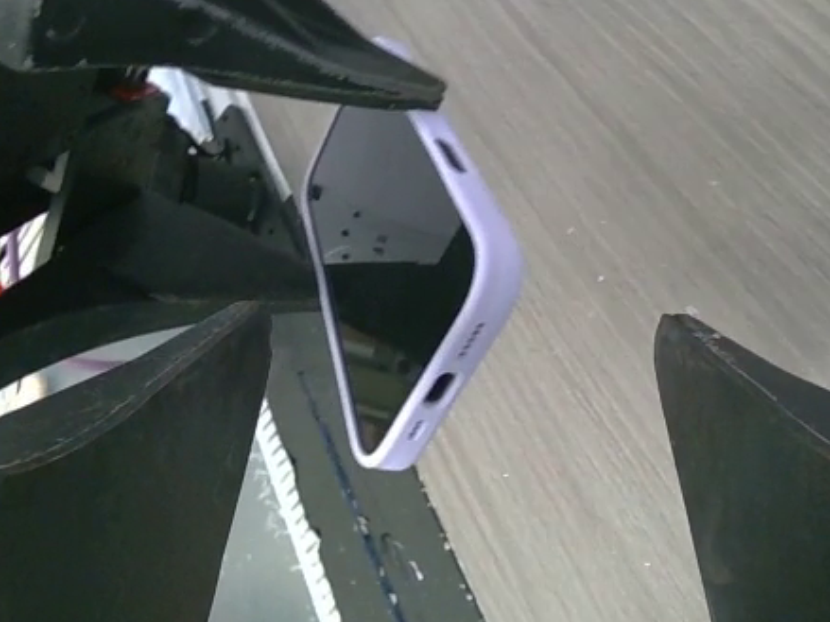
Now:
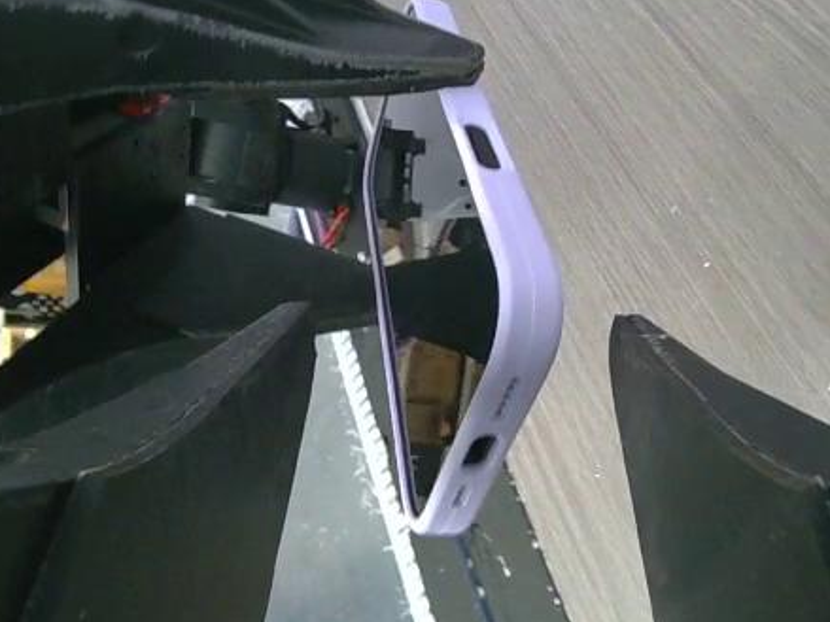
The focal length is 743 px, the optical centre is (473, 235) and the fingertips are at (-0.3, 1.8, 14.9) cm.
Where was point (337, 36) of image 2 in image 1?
[335, 54]
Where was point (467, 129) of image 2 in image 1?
[437, 142]
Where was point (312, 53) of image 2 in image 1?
[322, 64]
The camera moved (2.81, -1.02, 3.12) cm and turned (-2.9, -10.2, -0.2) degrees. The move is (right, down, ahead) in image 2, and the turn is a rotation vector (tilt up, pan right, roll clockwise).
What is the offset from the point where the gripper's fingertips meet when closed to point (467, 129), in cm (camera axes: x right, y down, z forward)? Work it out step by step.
Match in image 1: (437, 142)
Lens distortion: small
Corrected for the turn = (437, 142) rotated by (2.9, 10.2, 0.2) degrees = (571, 103)
Disparity in x = 571 − 467 = 104 px
Pixels from centre = 571 − 473 = 98 px
Depth = (focal length × move right − pixels from centre × move ahead) ÷ disparity = (743 × 2.81 − 98 × 3.12) ÷ 104 = (2087.83 − 305.76) ÷ 104 = 1782.07 ÷ 104 = 17.1 cm
Right of the camera = (x − centre x) × depth ÷ focal length = (467 − 473) × 17.1 ÷ 743 = -0.1 cm
Down from the camera = (y − centre y) × depth ÷ focal length = (129 − 235) × 17.1 ÷ 743 = -2.4 cm
From the fingertips = (right, down, depth) − fingertips = (-0.1, -2.4, 17.1) − (-0.3, 1.8, 14.9) = (0.2, -4.2, 2.2) cm
Is that point where the fingertips would close? no
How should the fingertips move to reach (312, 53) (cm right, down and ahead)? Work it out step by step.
Match in image 1: (322, 64)
Lens distortion: small
Corrected for the turn = (322, 64) rotated by (2.9, 10.2, 0.2) degrees = (456, 27)
Disparity in x = 456 − 312 = 144 px
Pixels from centre = 456 − 473 = -17 px
Depth = (focal length × move right − pixels from centre × move ahead) ÷ disparity = (743 × 2.81 − (-17) × 3.12) ÷ 144 = (2087.83 − (-53.04)) ÷ 144 = 2140.87 ÷ 144 = 14.9 cm
Right of the camera = (x − centre x) × depth ÷ focal length = (312 − 473) × 14.9 ÷ 743 = -3.2 cm
Down from the camera = (y − centre y) × depth ÷ focal length = (53 − 235) × 14.9 ÷ 743 = -3.6 cm
From the fingertips = (right, down, depth) − fingertips = (-3.2, -3.6, 14.9) − (-0.3, 1.8, 14.9) = (-2.9, -5.4, 0.0) cm
Is that point where the fingertips would close? no
